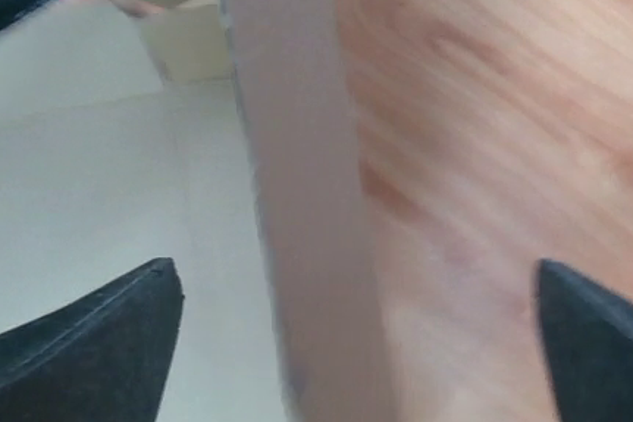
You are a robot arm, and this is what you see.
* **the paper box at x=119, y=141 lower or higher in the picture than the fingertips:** higher
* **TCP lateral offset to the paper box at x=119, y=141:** left 138 millimeters
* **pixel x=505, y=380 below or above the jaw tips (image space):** below
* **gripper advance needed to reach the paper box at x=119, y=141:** 186 millimeters
